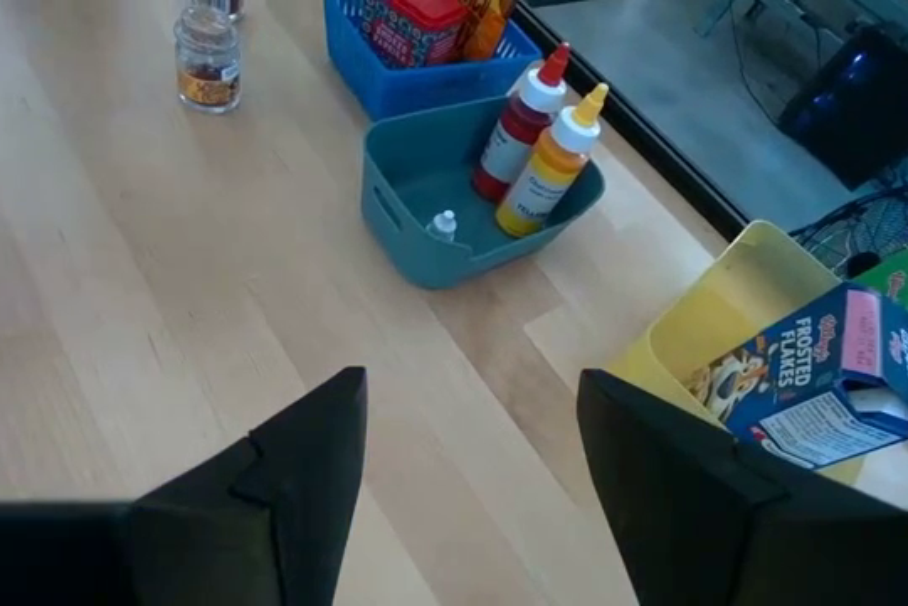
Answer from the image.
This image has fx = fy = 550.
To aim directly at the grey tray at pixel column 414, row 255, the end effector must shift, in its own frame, down.
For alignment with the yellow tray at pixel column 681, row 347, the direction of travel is right.
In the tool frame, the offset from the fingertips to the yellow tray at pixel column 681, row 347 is 169 mm right, 112 mm down and 256 mm forward.
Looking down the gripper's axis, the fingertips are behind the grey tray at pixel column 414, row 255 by 219 mm.
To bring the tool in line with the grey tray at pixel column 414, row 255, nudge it left.
